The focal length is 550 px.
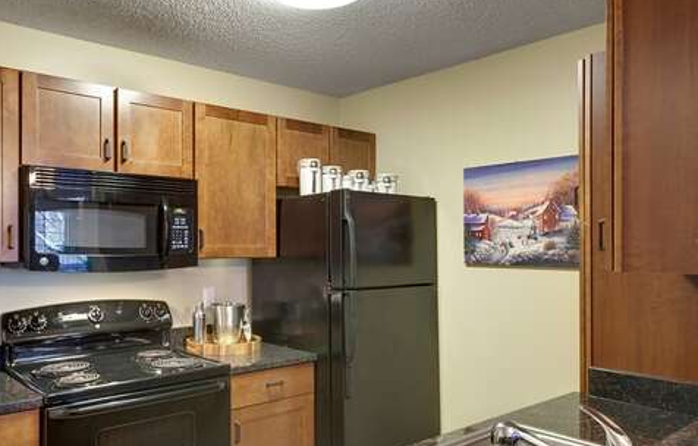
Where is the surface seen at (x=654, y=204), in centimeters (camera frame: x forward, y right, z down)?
(145, 76, -5)

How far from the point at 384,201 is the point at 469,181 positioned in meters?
0.53

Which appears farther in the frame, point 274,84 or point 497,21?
point 274,84

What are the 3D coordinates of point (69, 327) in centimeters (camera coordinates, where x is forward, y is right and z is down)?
(256, -134, 50)

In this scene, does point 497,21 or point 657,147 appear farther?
point 497,21

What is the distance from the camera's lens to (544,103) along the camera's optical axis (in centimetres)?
288

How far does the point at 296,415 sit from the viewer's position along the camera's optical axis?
2781mm

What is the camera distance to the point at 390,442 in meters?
2.97

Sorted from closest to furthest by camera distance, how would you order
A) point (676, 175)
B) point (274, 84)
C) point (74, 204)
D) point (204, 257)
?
point (676, 175)
point (74, 204)
point (204, 257)
point (274, 84)

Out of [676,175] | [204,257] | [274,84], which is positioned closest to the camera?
[676,175]

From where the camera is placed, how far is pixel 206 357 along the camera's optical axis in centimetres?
273

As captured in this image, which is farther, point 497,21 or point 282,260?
point 282,260

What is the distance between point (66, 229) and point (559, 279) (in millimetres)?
2306

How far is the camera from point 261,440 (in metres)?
2.64

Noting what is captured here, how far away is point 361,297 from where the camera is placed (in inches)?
112

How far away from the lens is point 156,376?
89.1 inches

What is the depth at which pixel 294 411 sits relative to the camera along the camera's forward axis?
2.77 m

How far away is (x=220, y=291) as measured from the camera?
3.23 m

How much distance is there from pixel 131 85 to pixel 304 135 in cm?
99

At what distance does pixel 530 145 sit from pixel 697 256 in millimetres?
1620

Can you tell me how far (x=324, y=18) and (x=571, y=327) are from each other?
6.12ft

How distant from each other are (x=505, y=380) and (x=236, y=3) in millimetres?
2310

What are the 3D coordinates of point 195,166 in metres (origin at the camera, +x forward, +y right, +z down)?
(2.77, -0.78, -0.29)
